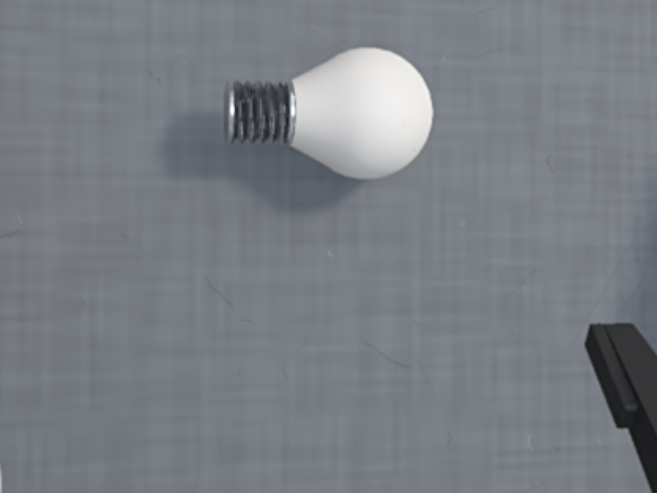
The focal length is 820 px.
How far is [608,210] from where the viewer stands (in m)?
0.26

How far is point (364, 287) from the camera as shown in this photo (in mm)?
239

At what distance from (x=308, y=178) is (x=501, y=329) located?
0.07 m

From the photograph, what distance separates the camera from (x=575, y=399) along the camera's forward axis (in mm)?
255

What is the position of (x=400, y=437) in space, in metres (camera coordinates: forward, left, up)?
(0.243, -0.021, -0.056)

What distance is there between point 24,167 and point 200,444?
9.1 centimetres

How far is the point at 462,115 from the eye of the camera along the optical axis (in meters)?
0.24

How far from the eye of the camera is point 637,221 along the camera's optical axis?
258 mm

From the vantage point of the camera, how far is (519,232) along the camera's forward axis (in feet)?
0.82

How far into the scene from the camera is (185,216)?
8.94 inches

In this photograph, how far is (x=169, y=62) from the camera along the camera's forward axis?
0.738ft

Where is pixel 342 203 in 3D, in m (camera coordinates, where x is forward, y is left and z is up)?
(0.237, -0.004, 0.012)

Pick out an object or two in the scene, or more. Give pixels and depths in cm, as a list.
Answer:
- bulb (339, 112): 20.4 cm
